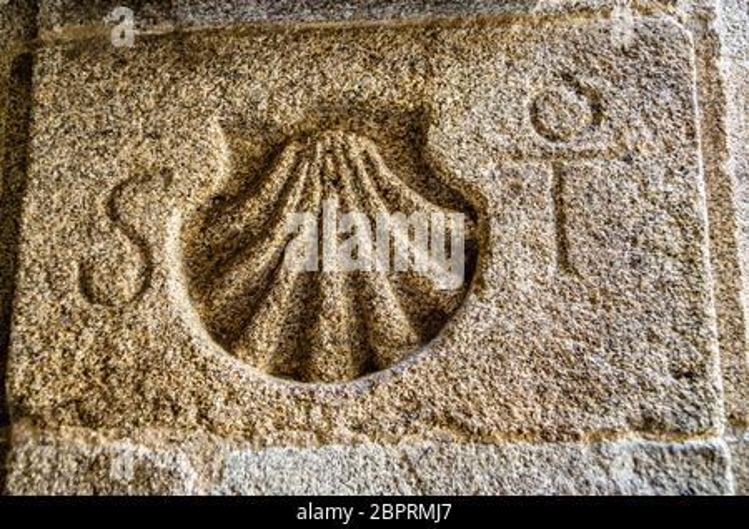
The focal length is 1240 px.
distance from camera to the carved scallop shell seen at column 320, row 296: 76.9 cm
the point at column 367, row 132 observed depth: 81.3 cm
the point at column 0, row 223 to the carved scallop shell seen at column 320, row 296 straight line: 22.0 cm
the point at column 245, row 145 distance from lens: 81.4 cm
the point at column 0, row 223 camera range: 80.9 cm
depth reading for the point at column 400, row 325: 76.5 cm
